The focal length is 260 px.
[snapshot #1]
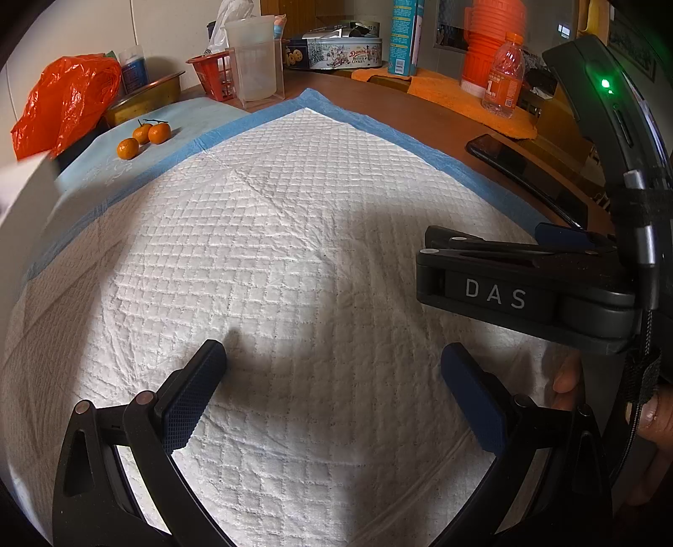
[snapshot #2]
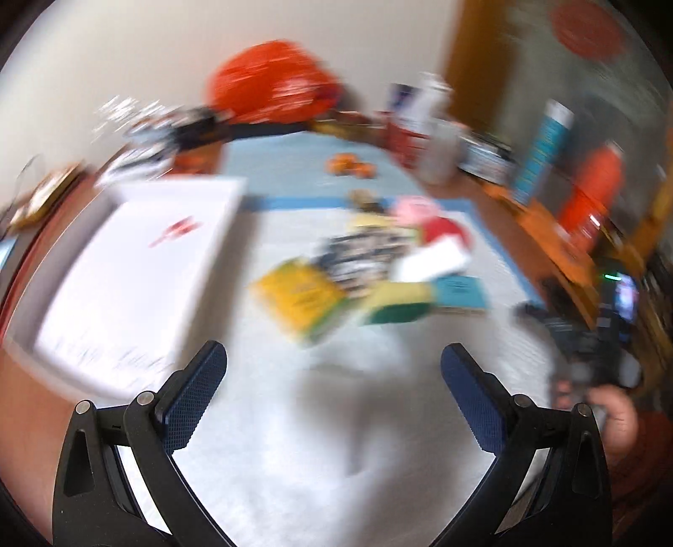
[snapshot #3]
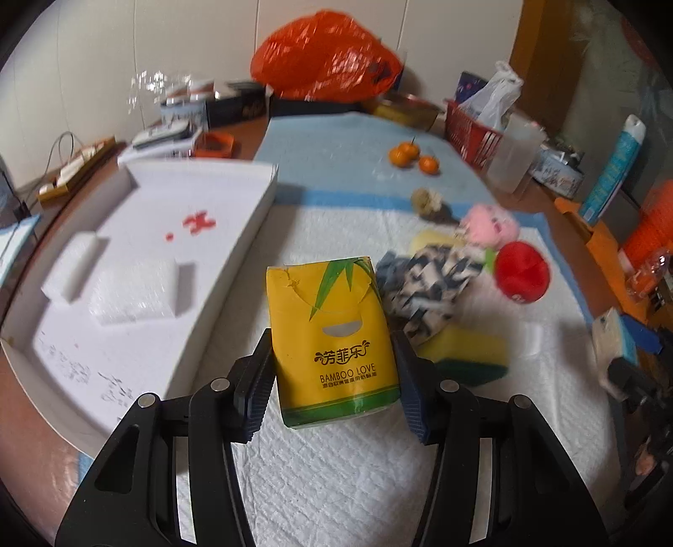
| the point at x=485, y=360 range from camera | 141mm |
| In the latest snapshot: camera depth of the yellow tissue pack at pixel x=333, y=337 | 101mm |
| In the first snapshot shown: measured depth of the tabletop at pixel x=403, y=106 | 308mm |
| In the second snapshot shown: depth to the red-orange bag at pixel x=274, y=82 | 456mm |
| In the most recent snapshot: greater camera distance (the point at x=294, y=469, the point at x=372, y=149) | The point at x=372, y=149 |
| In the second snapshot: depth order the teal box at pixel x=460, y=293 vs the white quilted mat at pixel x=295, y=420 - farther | The teal box |
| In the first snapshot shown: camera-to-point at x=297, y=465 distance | 85mm |
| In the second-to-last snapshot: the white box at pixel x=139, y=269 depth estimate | 237mm |
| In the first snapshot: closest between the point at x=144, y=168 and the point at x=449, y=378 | The point at x=449, y=378 |
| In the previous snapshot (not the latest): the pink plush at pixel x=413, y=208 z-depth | 358mm |
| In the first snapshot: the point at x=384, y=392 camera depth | 104mm |
